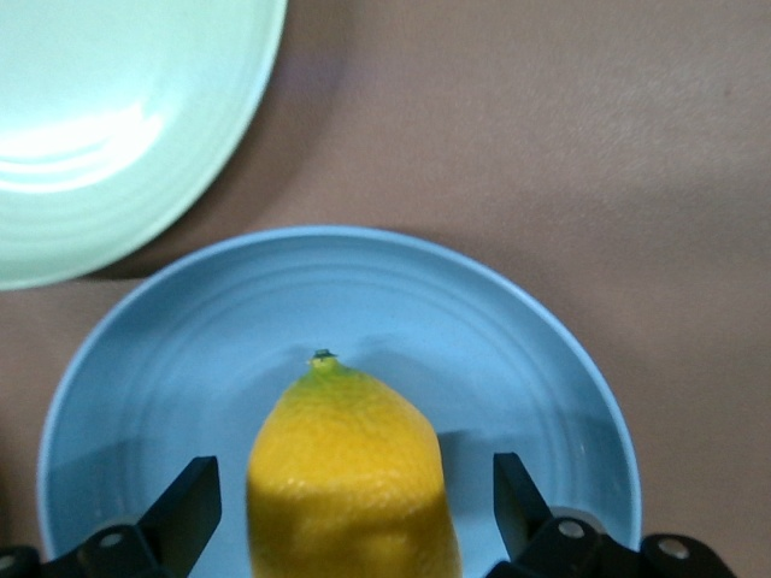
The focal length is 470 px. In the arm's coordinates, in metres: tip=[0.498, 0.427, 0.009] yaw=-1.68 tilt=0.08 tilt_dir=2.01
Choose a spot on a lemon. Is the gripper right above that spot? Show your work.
Lemon: at (351, 470)
Spot straight below the gripper: (357, 460)
Error right in the picture ~ 0.004 m
Error up in the picture ~ 0.021 m (measured parallel to the ground, though from here the point appears below the landing spot)
Picture right, in the arm's axes = (cos(yaw), sin(yaw)) = (cos(-1.68), sin(-1.68)) = (-0.109, -0.994)
Picture up, in the arm's axes = (-sin(yaw), cos(yaw)) = (0.994, -0.109)
Move = error right * picture right + error up * picture up = 0.004 * (-0.109, -0.994) + 0.021 * (0.994, -0.109) = (0.020, -0.006) m
New position = tip + move = (0.498, 0.427) + (0.020, -0.006) = (0.518, 0.421) m
Distance to move = sqrt(0.020**2 + (-0.006)**2) = 0.021 m
Lined up (within 0.02 m)? 0.021 >= 0.02, so no
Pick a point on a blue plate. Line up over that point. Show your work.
Blue plate: at (482, 349)
Spot straight below the gripper: (357, 460)
Error right in the picture ~ 0.043 m
Error up in the picture ~ 0.041 m
Picture right, in the arm's axes = (cos(yaw), sin(yaw)) = (cos(-1.68), sin(-1.68)) = (-0.109, -0.994)
Picture up, in the arm's axes = (-sin(yaw), cos(yaw)) = (0.994, -0.109)
Move = error right * picture right + error up * picture up = 0.043 * (-0.109, -0.994) + 0.041 * (0.994, -0.109) = (0.036, -0.047) m
New position = tip + move = (0.498, 0.427) + (0.036, -0.047) = (0.534, 0.380) m
Distance to move = sqrt(0.036**2 + (-0.047)**2) = 0.059 m
Lined up to begin with (within 0.02 m)? 0.059 >= 0.02, so no
